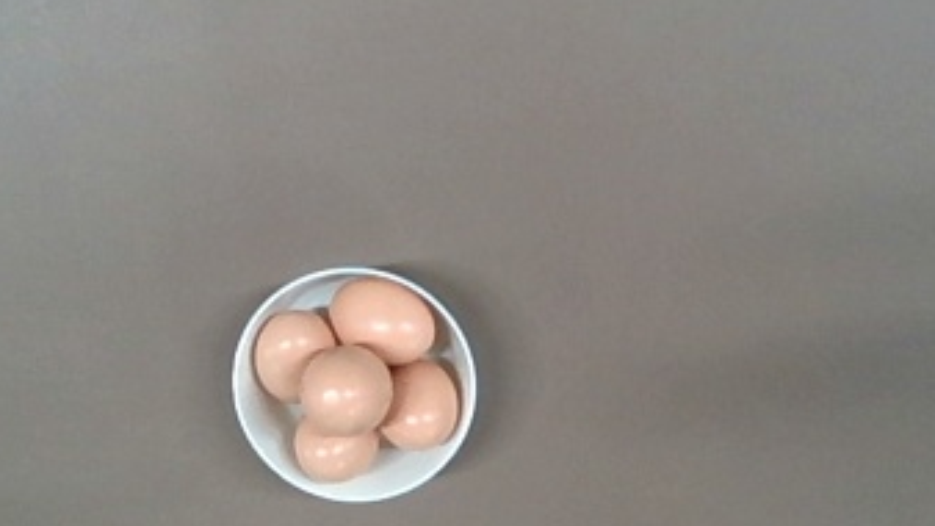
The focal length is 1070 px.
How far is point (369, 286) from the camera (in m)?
0.521
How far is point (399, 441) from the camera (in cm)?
51.7
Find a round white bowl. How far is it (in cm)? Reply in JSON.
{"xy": [266, 419], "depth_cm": 53.7}
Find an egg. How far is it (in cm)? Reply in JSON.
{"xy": [377, 314], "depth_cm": 51.6}
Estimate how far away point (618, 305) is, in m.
0.555
